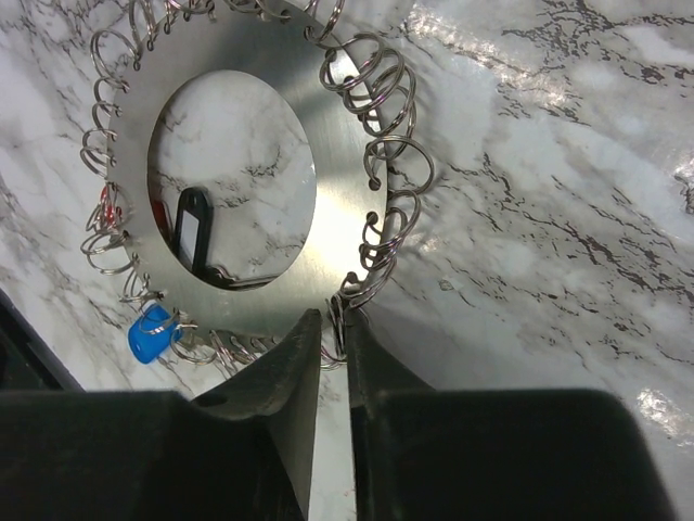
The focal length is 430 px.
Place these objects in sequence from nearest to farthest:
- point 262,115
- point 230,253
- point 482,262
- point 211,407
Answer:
point 211,407 < point 482,262 < point 262,115 < point 230,253

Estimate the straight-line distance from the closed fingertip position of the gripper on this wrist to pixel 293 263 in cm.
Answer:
2.9

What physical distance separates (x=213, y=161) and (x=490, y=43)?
0.116 m

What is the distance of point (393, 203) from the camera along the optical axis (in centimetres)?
14.5

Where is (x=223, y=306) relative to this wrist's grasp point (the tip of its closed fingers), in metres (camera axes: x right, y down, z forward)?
(-0.048, -0.001, 0.035)

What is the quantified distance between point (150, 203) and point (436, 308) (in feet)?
0.451

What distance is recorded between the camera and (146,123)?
187 millimetres

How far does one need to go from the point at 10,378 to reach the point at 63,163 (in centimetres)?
20.2

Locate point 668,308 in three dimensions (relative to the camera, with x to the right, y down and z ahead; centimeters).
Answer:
(8.6, 1.2, 11.3)

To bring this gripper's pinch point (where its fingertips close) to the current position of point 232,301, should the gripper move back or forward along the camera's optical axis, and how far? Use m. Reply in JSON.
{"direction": "forward", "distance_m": 0.032}

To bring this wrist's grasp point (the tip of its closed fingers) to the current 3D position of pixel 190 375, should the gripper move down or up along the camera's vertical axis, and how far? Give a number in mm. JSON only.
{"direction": "down", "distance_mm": 38}

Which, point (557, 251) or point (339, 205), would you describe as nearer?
point (557, 251)

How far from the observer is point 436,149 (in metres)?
0.134

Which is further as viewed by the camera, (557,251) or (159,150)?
(159,150)

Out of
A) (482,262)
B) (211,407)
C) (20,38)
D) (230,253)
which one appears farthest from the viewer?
(20,38)

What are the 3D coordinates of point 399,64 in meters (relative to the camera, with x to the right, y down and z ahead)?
(0.016, -0.063, 0.134)

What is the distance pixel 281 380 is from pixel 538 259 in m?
0.085

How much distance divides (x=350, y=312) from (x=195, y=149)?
10.1cm

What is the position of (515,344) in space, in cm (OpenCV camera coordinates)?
(5.3, 2.6, 13.5)

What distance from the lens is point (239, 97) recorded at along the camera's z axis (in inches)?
6.53

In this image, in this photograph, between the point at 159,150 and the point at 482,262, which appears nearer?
the point at 482,262

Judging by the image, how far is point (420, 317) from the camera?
14.9cm

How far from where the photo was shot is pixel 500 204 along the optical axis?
0.128 m

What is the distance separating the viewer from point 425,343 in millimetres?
150

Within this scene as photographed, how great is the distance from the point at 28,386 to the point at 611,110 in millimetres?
393

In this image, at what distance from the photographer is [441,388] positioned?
151 millimetres

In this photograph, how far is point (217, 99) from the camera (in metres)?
0.171
